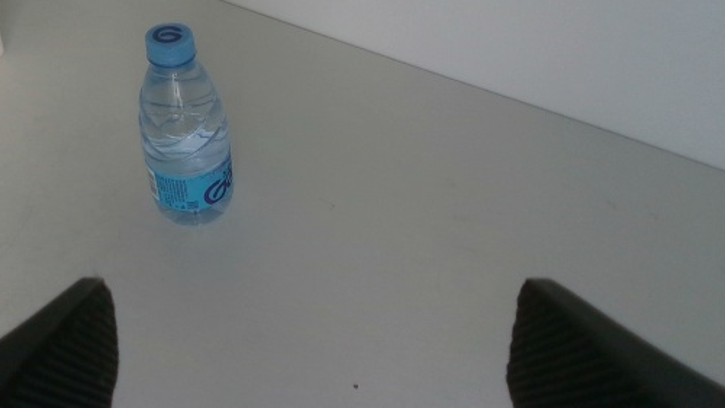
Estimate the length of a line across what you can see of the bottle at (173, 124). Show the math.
Physical size ≈ 5.9 cm
Edge pixels: (141, 130), (224, 117)
Size in the image = √((224 - 141)² + (130 - 117)²) = 84 px
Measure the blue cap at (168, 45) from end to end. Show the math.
Physical size ≈ 3.0 cm
Edge pixels: (147, 48), (193, 42)
Size in the image = √((193 - 147)² + (48 - 42)²) = 46 px
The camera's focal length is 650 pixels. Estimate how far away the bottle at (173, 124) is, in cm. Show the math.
Distance = focal length × physical size / size in the image = 650 × 5.9 / 84 = 45.7 cm
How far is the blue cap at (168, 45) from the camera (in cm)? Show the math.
Distance = focal length × physical size / size in the image = 650 × 3.0 / 46 = 42.4 cm
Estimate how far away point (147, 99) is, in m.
0.450
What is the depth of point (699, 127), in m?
0.568
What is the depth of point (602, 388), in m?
0.088
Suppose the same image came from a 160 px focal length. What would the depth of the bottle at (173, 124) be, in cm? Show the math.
Distance = focal length × physical size / size in the image = 160 × 5.9 / 84 = 11.2 cm
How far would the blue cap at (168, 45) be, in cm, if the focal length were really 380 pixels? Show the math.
Distance = focal length × physical size / size in the image = 380 × 3.0 / 46 = 24.8 cm
